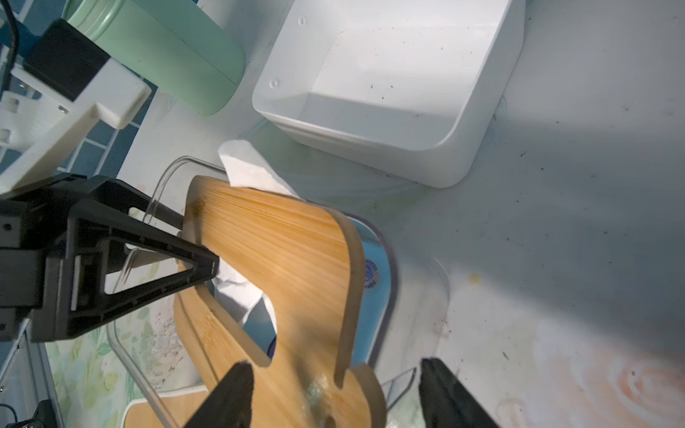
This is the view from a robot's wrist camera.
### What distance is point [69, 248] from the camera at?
13.4 cm.

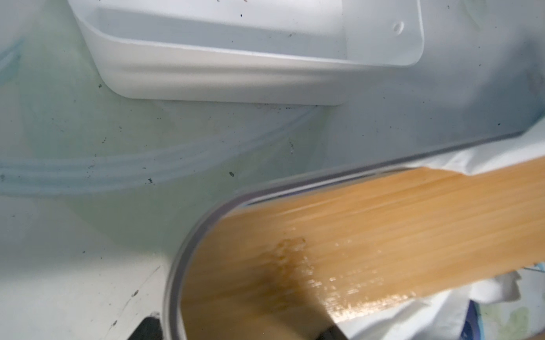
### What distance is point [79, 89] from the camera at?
13.7 cm.

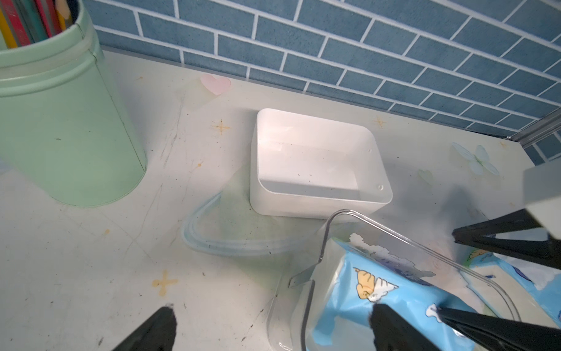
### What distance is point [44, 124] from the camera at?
14.1 cm.

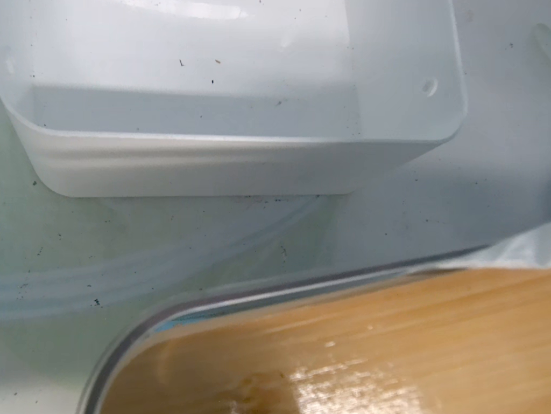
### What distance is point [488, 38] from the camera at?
30.5 cm.

